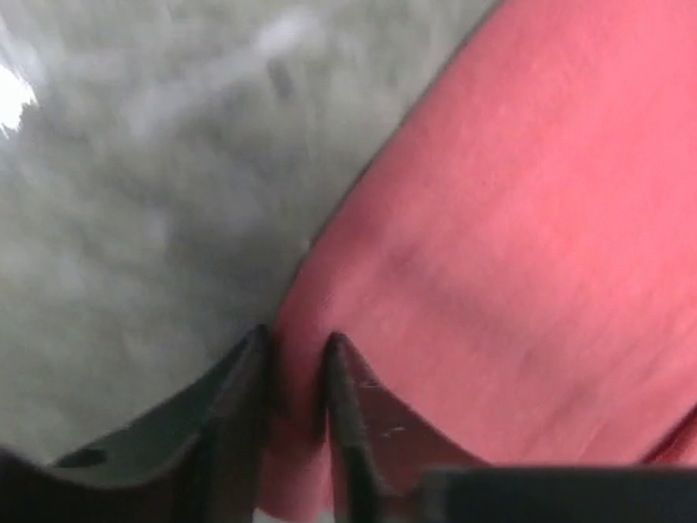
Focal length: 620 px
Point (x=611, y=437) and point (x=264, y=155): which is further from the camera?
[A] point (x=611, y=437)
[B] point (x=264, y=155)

A

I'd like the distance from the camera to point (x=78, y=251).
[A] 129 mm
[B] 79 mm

A

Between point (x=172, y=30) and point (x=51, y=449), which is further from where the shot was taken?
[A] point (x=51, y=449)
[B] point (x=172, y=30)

A

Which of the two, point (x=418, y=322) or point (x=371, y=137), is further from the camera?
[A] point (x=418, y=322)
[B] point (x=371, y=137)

A

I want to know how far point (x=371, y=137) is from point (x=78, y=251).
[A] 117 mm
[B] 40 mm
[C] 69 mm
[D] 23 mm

C

